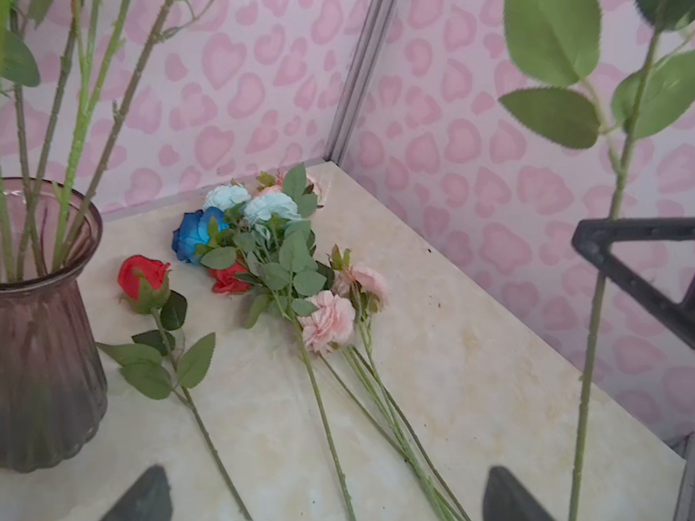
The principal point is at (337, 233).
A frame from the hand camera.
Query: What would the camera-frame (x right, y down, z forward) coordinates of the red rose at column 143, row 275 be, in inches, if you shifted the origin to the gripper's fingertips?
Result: (-7.7, -0.5, 15.4)
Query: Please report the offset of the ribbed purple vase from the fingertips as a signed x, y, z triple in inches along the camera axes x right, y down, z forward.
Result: (-7.8, 1.2, 8.3)
